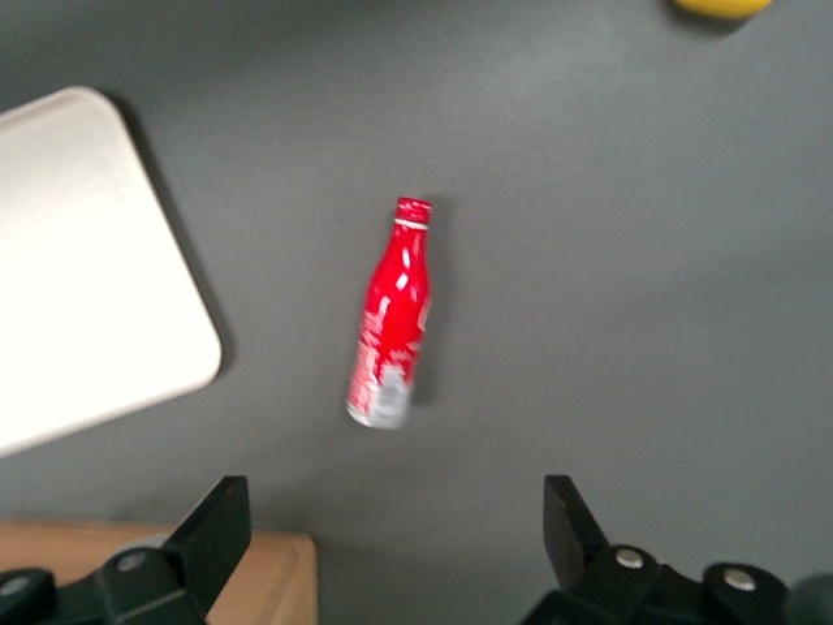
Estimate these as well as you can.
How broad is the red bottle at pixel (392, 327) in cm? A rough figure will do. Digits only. 5
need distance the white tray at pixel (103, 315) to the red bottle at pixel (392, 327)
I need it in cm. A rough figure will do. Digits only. 27
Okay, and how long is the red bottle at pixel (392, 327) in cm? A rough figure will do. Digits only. 19
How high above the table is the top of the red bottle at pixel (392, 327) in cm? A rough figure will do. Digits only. 5
